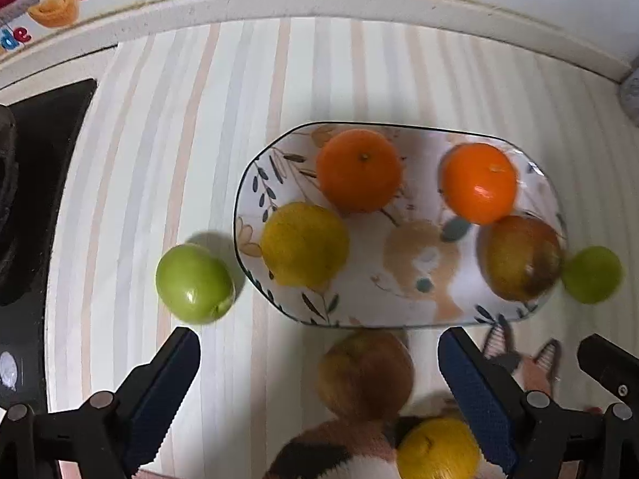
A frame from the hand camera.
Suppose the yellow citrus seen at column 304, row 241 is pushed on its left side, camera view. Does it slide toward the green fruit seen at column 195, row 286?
No.
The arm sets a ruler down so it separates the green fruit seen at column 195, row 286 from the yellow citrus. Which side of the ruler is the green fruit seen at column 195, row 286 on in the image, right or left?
Left.
